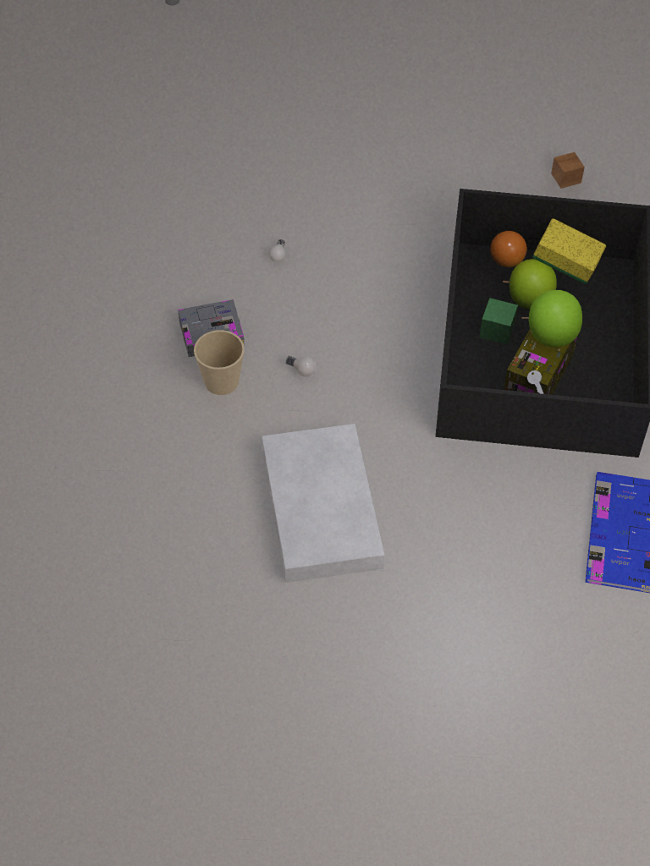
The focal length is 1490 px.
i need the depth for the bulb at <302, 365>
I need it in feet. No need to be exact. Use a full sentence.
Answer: Measured from the camera, the bulb at <302, 365> is 7 feet away.
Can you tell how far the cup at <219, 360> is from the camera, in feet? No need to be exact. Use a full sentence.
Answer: Looking through the camera, the cup at <219, 360> is about 7 feet away.
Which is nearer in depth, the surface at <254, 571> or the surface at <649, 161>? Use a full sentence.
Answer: Looking at the surface at <254, 571> and the surface at <649, 161>, what sits nearer the lens is the surface at <254, 571>.
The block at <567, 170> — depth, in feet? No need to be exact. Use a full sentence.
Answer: The scene depth at the block at <567, 170> is 8 feet.
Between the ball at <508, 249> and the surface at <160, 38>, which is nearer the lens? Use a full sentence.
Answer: Out of the surface at <160, 38> and the ball at <508, 249>, closest to the camera is the ball at <508, 249>.
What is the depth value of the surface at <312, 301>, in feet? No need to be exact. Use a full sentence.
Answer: Seen from the camera, the surface at <312, 301> lies at a depth of 8 feet.
